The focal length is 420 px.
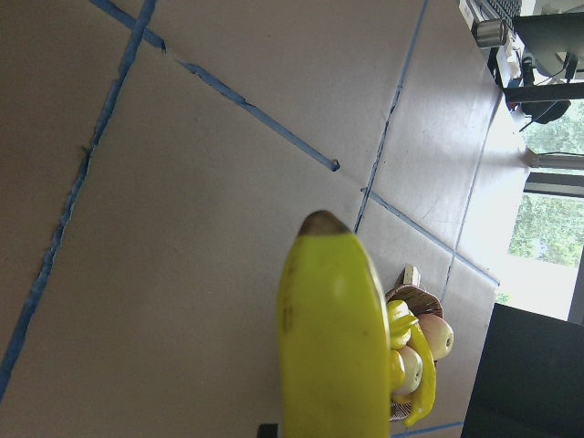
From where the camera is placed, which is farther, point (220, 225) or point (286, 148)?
point (286, 148)

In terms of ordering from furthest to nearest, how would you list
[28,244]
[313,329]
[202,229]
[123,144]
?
[202,229] → [123,144] → [28,244] → [313,329]

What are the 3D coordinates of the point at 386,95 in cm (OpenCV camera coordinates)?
(14.1, -18.9, 63.6)

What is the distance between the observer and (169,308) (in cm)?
41.0

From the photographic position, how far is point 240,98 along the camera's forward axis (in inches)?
17.15

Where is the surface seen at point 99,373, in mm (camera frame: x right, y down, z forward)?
(-167, 132, 367)

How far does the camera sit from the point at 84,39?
318 mm

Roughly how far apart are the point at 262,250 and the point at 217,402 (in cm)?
17.7

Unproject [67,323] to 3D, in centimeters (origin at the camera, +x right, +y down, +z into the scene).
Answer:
(-18.1, 8.2, 34.0)

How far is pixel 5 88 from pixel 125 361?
0.24 metres

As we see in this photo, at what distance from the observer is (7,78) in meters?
0.29

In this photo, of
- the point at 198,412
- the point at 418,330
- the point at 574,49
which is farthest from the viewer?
the point at 574,49

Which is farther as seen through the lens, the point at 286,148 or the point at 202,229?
the point at 286,148

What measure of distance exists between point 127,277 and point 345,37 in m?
0.40

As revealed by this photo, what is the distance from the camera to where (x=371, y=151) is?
629mm

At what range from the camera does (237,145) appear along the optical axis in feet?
1.45

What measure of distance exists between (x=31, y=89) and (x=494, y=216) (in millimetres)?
1072

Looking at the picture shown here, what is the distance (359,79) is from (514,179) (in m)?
0.80

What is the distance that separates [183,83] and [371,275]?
31.0 cm

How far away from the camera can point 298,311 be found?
0.371ft

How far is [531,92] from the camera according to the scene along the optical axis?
106.7cm

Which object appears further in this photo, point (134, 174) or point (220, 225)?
point (220, 225)

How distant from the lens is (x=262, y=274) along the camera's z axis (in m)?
0.50
